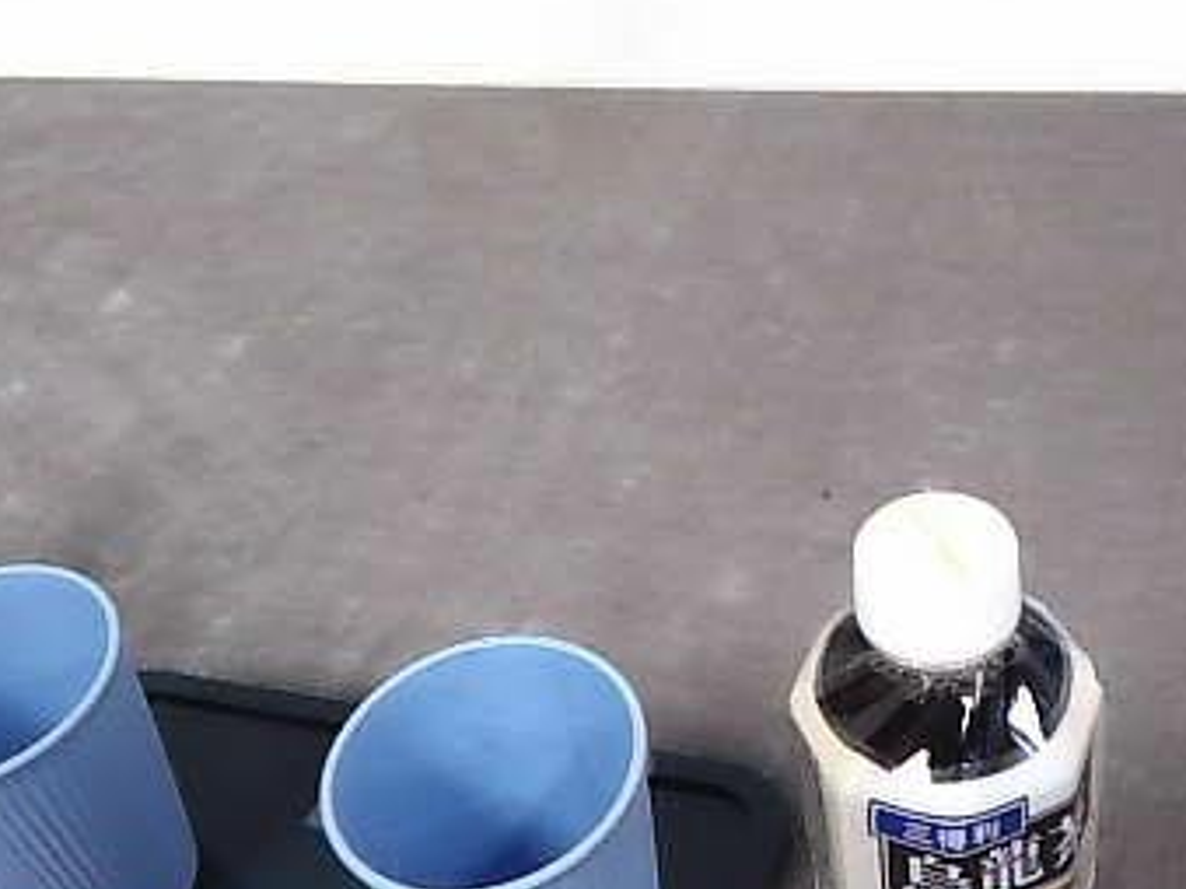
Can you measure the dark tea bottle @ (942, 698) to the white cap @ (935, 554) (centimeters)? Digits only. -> 2.9
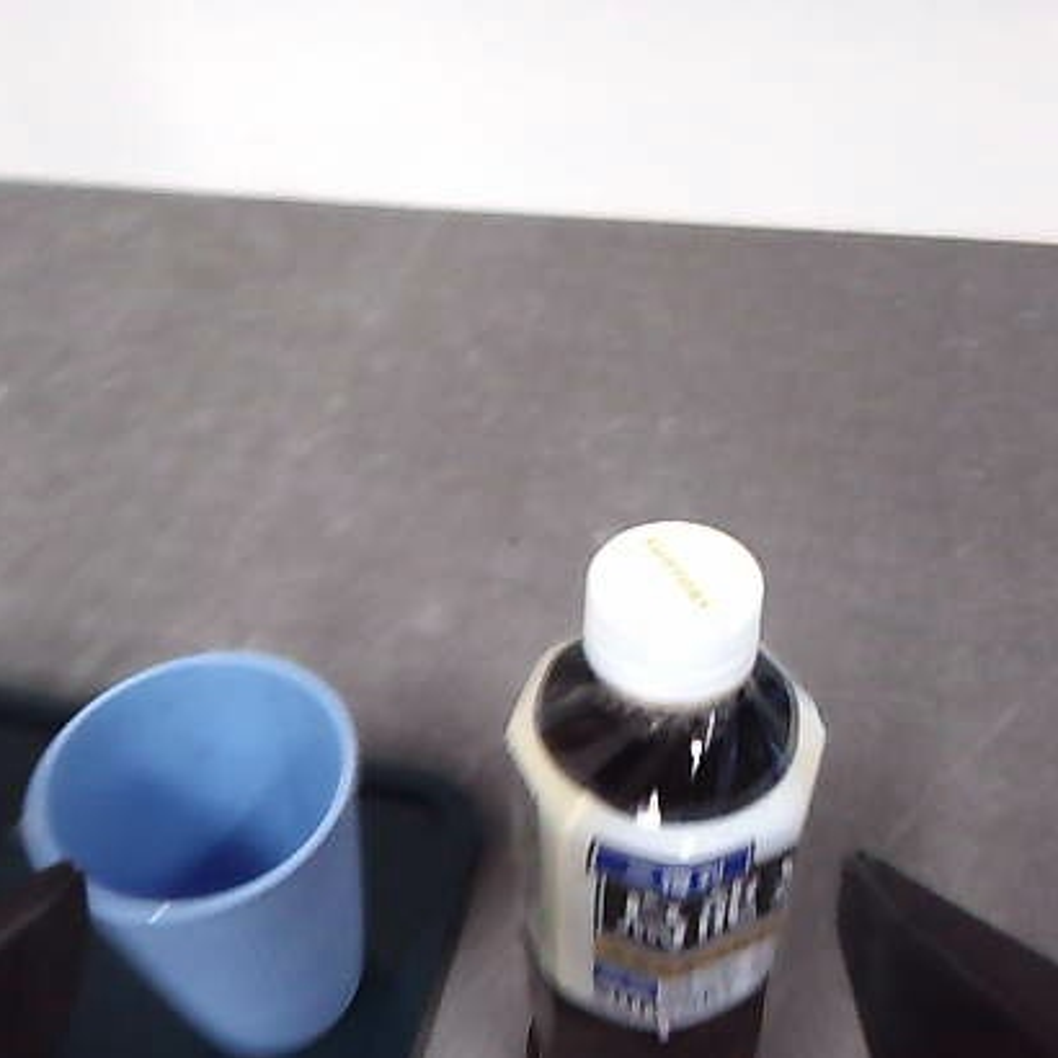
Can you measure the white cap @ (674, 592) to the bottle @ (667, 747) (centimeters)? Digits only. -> 2.9
